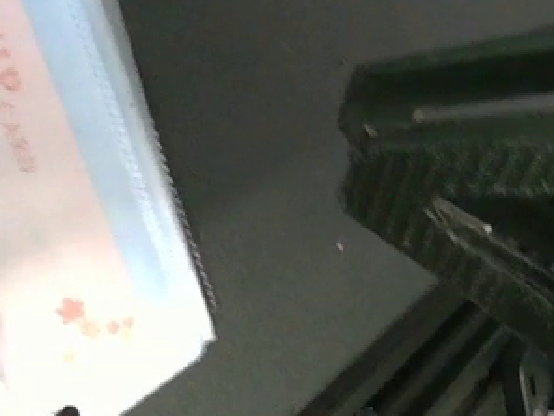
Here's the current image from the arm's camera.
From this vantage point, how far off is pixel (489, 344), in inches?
Estimated at 12.4 in.
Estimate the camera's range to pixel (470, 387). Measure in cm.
30.5 cm or so.
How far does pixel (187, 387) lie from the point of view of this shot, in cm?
The camera is 18.5 cm from pixel (187, 387).
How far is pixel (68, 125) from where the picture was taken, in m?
Somewhere near 0.143 m.
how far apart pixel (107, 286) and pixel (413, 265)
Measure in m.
Around 0.150 m, point to point.
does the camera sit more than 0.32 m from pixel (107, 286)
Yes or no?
No.
